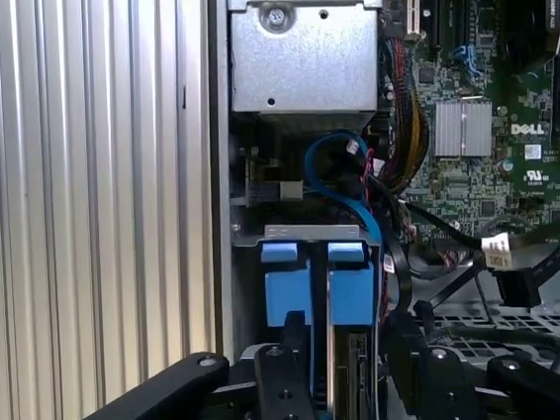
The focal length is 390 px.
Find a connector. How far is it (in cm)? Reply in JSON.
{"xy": [517, 285], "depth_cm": 14.4}
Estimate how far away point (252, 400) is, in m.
0.102
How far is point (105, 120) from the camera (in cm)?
33.3
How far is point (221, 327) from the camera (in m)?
0.175
